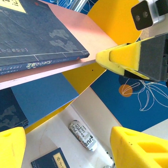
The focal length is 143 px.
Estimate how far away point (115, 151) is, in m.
0.085
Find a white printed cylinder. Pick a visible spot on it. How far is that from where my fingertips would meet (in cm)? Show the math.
Where the fingertips would meet: at (68, 133), depth ≈ 9.4 cm
White printed cylinder: at (83, 135), depth ≈ 64.7 cm
Forward = object depth - fingertip depth = 64.7 - 9.4 = 55.3 cm
Right of the fingertips ≈ 7.7 cm
Down from the fingertips ≈ 21.1 cm
Distance = √(forward² + right² + down²) = √(55.3² + 7.7² + 21.1²) = 59.7 cm
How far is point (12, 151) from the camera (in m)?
0.074
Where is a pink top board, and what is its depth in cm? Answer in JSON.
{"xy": [87, 32], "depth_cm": 37.7}
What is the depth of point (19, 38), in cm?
15.0
